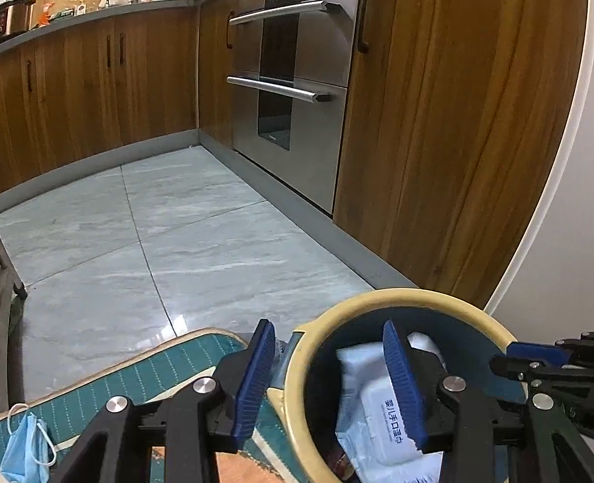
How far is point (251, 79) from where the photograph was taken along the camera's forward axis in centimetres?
86.4

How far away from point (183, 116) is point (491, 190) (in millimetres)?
1434

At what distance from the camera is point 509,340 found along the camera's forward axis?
0.259 meters

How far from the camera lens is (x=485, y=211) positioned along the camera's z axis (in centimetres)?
39.9

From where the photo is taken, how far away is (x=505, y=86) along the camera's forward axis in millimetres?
305

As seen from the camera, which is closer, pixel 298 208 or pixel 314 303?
pixel 314 303

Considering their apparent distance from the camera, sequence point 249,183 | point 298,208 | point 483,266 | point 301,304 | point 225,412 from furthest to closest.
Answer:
1. point 249,183
2. point 298,208
3. point 301,304
4. point 483,266
5. point 225,412

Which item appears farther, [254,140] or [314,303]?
[254,140]

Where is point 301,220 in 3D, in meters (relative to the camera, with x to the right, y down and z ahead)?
(0.012, -0.060, 0.876)

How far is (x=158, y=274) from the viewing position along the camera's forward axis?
2.332ft

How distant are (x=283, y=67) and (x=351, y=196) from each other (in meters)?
0.400

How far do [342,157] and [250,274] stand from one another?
34.9cm

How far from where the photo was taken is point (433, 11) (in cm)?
34.2

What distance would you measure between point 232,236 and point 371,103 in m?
0.523

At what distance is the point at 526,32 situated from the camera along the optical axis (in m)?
0.242

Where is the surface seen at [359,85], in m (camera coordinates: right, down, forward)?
(0.116, -0.307, 0.532)

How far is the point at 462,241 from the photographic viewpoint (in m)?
0.451
